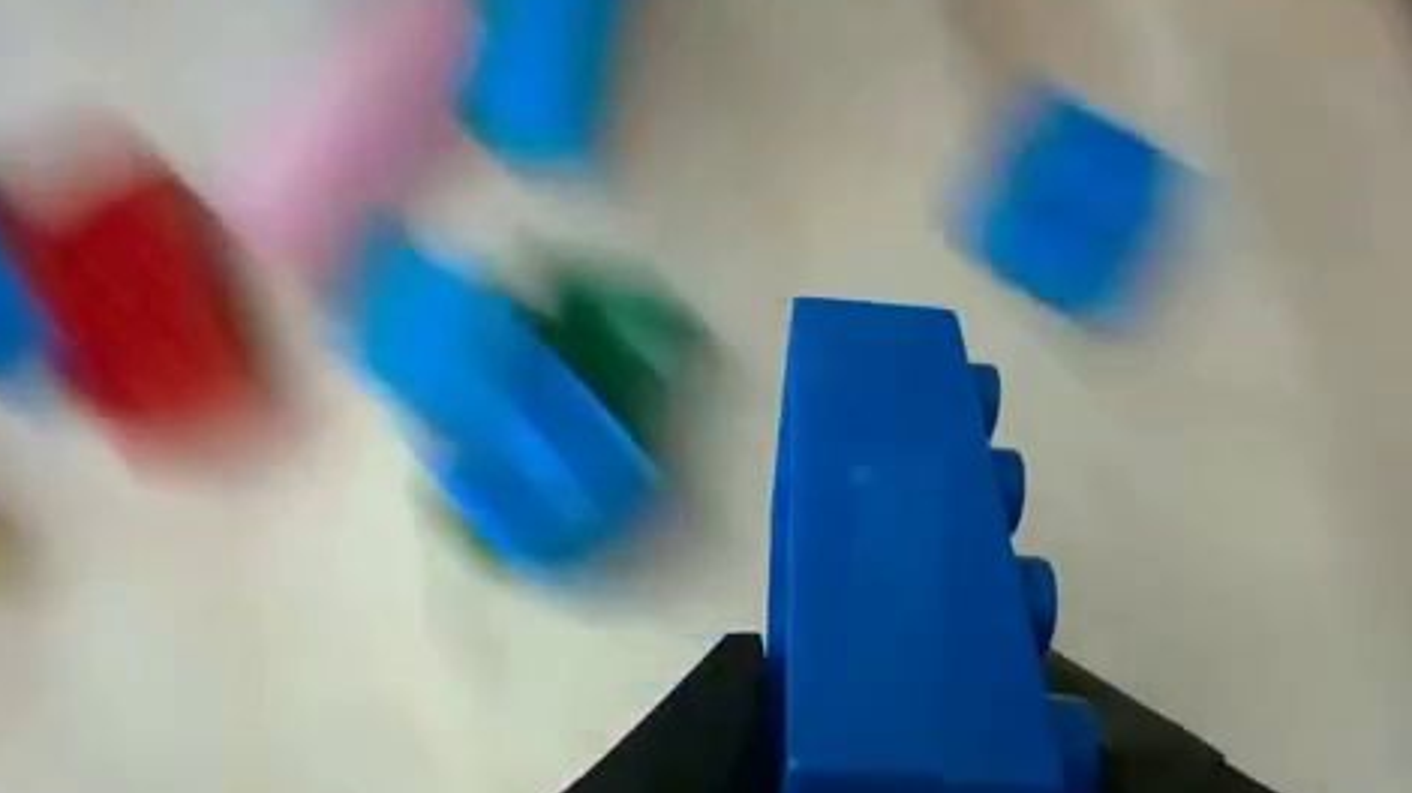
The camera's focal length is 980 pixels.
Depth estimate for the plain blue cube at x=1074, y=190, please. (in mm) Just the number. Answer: 186
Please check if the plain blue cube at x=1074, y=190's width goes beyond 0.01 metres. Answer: Yes.
